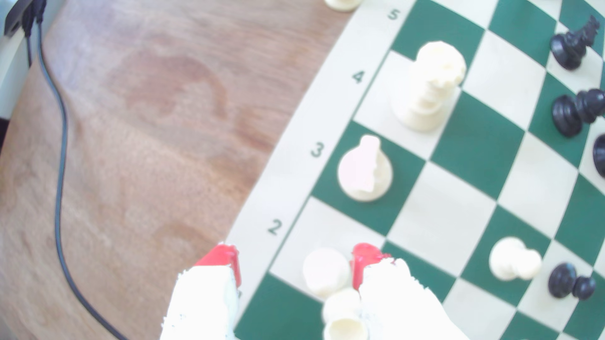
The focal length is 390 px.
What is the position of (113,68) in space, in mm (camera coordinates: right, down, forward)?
(-113, -61, 178)

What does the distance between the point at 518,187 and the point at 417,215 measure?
50 mm

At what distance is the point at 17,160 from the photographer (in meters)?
0.183

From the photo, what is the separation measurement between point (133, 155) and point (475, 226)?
163mm

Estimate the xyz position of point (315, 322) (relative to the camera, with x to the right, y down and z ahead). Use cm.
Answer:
(-0.1, 6.2, 15.8)

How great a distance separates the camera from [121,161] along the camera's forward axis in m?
0.173

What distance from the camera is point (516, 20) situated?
0.523 ft

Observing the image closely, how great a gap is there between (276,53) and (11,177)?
0.666 feet

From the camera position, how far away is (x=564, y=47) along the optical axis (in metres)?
0.146

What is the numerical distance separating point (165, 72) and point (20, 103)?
0.136 m

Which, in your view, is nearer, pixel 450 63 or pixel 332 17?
pixel 450 63

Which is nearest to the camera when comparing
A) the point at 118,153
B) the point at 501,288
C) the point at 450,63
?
the point at 450,63

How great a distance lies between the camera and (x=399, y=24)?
16.5cm

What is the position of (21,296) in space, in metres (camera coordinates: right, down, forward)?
(-0.209, 0.084, 0.176)

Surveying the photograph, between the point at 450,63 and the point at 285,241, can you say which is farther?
the point at 285,241

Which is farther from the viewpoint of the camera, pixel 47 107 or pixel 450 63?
pixel 47 107

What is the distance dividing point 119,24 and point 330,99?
13.5cm

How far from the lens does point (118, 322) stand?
167mm

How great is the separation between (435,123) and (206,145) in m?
0.101

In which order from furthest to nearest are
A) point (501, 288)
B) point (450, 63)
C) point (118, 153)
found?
1. point (118, 153)
2. point (501, 288)
3. point (450, 63)

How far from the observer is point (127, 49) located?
17.8 cm

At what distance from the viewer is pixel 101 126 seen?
176 mm

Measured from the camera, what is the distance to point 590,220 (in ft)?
0.486
